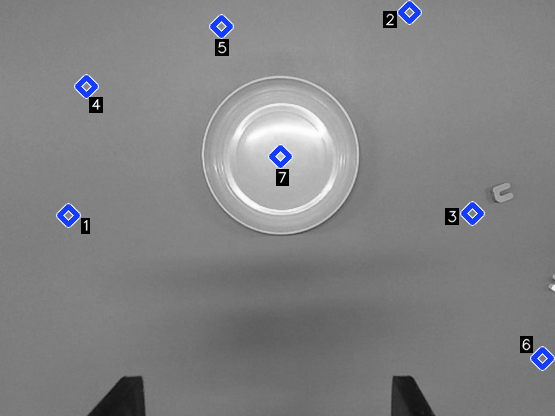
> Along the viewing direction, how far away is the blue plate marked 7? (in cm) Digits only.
55.2
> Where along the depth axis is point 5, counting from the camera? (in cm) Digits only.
54.3
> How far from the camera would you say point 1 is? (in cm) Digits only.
57.4
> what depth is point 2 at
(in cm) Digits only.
53.1
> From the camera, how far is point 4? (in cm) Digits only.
55.7
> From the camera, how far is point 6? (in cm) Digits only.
56.5
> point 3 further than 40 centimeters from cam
Yes.
